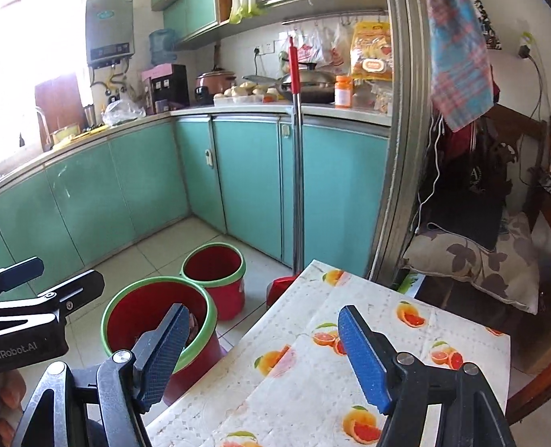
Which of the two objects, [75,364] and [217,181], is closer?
[75,364]

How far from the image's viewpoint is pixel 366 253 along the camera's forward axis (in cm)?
85.6

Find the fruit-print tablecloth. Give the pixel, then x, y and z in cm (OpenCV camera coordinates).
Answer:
[300, 393], at (4.4, 26.4, 32.1)

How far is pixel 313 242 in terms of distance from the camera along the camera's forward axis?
1.025 m

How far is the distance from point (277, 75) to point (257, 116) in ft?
2.162

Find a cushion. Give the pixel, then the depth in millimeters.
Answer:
(473,260), 542 millimeters

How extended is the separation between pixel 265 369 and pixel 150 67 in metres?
2.084

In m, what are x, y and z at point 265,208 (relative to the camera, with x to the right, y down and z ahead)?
(-0.044, -0.070, 1.140)

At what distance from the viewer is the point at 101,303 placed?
1.012 m

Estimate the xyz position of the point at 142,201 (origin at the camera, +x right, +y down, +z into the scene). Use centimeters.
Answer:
(-83.9, -15.6, 141.2)

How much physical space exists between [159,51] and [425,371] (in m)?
2.077

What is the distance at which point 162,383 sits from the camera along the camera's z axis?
7.7 centimetres

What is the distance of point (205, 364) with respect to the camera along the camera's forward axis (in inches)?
15.98

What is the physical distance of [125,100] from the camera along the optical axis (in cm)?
123.3

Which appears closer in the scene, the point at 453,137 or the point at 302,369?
the point at 302,369

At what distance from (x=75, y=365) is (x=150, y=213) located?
1.056 meters

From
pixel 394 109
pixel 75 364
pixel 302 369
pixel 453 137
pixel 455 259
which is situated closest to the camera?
pixel 302 369

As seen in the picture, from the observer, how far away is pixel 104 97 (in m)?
1.339

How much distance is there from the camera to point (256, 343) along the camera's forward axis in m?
0.406
